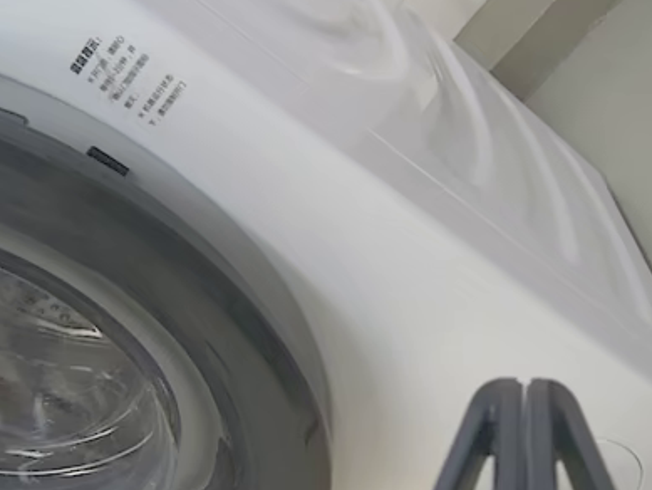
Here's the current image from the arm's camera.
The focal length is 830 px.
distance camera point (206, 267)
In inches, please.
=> ~16.0 in
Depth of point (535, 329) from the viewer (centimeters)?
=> ~46.9 cm
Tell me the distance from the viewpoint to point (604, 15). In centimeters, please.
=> ~111.2 cm
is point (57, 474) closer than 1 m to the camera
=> Yes
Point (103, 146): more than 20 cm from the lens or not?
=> Yes
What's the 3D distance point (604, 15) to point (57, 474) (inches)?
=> ~35.7 in
